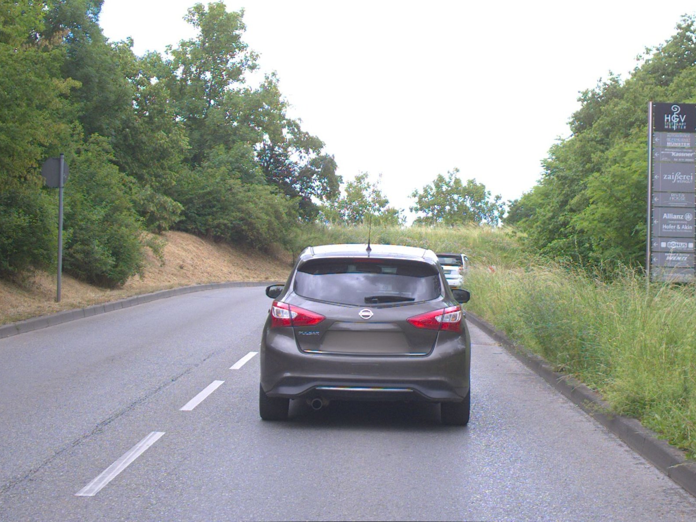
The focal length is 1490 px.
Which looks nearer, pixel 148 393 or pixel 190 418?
pixel 190 418

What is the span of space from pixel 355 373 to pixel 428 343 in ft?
2.08

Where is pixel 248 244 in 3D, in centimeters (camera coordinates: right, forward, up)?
(-413, 6195, 68)

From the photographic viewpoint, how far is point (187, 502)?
8.93 m

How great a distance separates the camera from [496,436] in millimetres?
12200

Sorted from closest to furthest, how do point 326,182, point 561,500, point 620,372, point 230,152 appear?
point 561,500 → point 620,372 → point 230,152 → point 326,182

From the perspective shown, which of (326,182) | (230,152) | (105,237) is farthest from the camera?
(326,182)

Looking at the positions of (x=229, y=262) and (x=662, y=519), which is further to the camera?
(x=229, y=262)

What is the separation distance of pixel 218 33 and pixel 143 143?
20484 mm

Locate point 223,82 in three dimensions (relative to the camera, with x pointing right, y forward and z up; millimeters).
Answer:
(-5731, 68587, 8166)

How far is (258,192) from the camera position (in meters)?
61.8

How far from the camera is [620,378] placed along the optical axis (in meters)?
14.5

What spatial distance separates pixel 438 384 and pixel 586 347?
4.51 m

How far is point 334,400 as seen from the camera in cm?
1174

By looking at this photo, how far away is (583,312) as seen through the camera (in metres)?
16.5

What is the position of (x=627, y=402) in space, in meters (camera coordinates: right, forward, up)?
(2.34, 12.48, -1.18)

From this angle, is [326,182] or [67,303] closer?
[67,303]

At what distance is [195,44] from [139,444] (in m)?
58.2

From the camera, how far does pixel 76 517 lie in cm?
823

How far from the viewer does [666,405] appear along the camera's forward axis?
1139 centimetres

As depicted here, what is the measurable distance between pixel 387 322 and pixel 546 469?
1907 millimetres

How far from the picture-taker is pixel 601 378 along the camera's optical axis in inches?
603

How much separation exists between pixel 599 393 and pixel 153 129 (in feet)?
115
